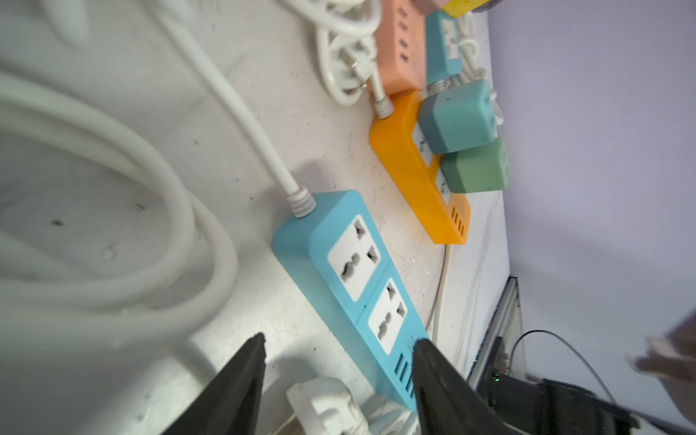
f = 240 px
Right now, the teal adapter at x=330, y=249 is 1.8 inches from the gripper tips.
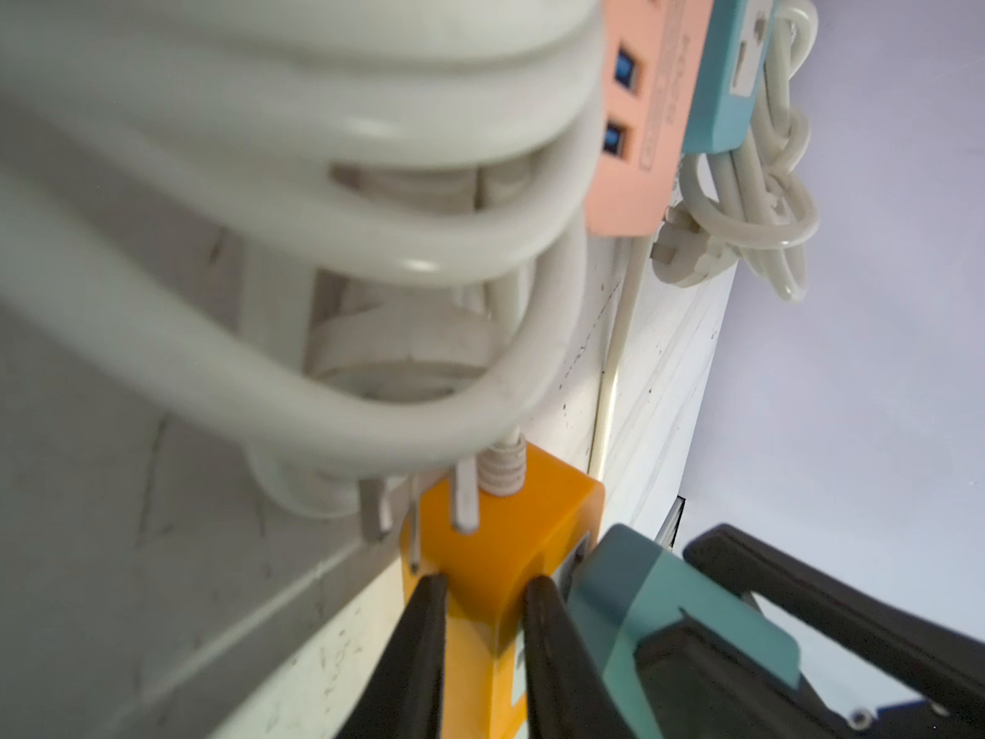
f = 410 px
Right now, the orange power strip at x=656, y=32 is 4.4 inches from the gripper tips.
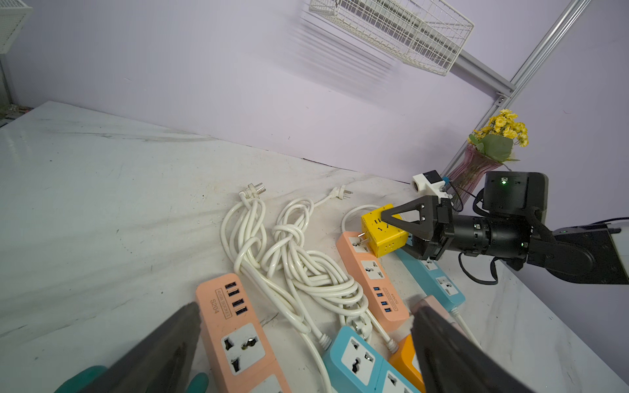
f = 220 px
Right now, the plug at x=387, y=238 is 12.5 inches from the gripper tips.
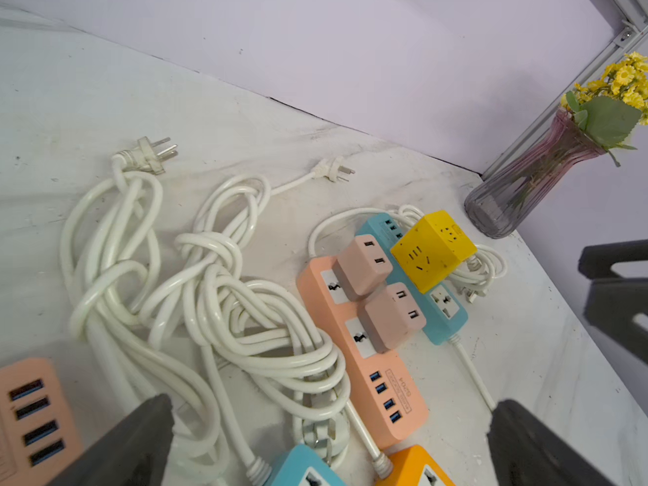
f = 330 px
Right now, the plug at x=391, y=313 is 7.9 inches from the gripper tips.
